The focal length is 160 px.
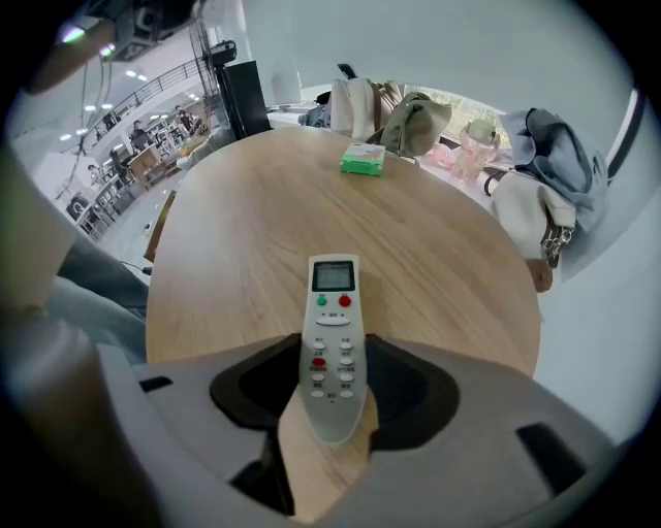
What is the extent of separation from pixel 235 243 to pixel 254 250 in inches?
1.33

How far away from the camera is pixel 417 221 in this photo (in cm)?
17.6

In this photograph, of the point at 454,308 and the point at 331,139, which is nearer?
the point at 454,308

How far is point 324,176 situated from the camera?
0.247 metres

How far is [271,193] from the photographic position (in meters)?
0.233

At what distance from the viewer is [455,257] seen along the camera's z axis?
0.470ft

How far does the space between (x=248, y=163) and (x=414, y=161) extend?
0.481 m

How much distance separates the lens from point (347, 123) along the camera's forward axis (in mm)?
529

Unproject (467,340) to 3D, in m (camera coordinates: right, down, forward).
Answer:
(0.114, 0.070, 0.098)

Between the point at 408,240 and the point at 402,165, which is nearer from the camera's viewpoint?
the point at 408,240

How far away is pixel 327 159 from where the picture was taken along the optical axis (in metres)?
0.290

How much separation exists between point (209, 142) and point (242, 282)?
2.382m

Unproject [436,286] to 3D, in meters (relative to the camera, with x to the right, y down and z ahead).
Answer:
(0.097, 0.026, 0.129)

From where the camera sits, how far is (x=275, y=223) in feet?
0.629

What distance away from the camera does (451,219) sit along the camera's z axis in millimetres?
176

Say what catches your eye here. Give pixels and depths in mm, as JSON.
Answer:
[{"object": "remote", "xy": [333, 309], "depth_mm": 102}]

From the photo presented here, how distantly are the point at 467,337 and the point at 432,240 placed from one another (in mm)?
106

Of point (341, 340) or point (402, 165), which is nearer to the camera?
point (341, 340)
